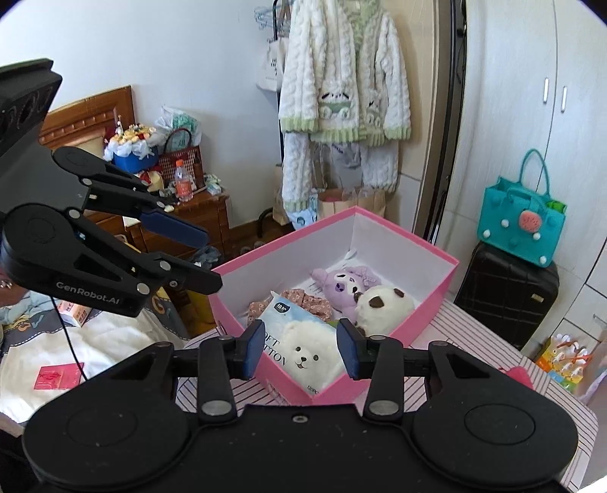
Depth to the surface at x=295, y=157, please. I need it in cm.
103.2 centimeters.

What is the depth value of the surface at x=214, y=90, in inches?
Somewhere near 47.6 inches.

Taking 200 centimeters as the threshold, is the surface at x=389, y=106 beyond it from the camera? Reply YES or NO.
NO

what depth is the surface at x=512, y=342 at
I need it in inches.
Approximately 32.0 inches.

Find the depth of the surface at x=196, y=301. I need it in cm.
It's roughly 117.7 centimeters from the lens.

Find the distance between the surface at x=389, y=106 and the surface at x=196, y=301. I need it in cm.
I get 117.0 centimeters.

